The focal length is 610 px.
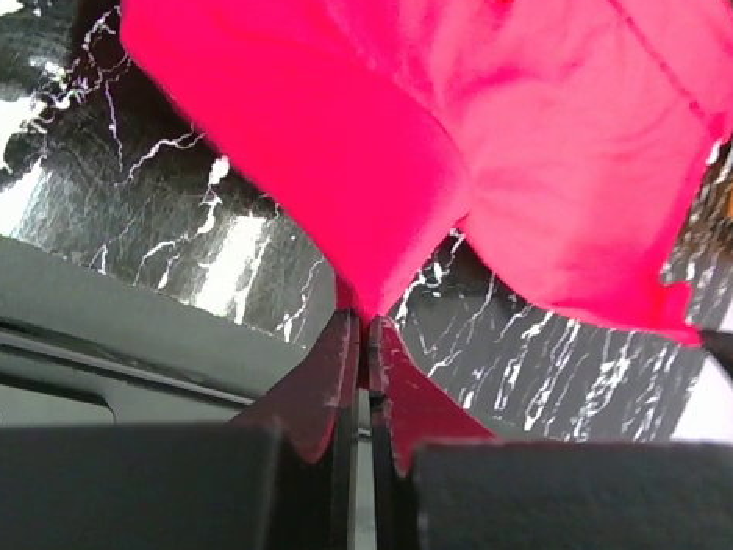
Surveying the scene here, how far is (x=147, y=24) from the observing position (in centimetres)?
21.9

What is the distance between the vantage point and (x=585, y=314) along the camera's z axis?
0.501 meters

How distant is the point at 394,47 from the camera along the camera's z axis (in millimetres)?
311

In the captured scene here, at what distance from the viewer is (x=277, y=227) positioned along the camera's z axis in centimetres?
31.1

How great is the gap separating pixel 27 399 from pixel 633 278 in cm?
49.1

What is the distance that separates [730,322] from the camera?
2.744 ft

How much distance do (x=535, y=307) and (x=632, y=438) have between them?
332mm

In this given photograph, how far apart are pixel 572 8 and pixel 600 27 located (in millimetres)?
40

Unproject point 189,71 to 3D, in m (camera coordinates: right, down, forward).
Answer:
(-0.065, -0.075, 0.220)

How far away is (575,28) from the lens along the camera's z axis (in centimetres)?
41.0

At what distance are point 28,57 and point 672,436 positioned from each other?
849 millimetres

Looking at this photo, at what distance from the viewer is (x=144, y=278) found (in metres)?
0.275

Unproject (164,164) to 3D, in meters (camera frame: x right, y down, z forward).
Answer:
(-0.088, -0.048, 0.264)

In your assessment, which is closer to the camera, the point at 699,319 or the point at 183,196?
the point at 183,196

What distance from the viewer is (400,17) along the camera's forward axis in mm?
309

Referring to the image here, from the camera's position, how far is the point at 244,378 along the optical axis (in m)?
0.330

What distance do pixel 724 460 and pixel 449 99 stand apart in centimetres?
33.1

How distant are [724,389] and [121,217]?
0.854m

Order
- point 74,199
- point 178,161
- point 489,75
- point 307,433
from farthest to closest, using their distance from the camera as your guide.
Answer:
point 489,75 > point 178,161 > point 74,199 > point 307,433

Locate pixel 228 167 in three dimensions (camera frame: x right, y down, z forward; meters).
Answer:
(-0.064, -0.050, 0.284)

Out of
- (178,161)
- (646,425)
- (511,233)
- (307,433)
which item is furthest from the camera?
(646,425)

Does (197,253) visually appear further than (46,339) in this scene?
Yes

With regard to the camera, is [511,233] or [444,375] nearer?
[444,375]
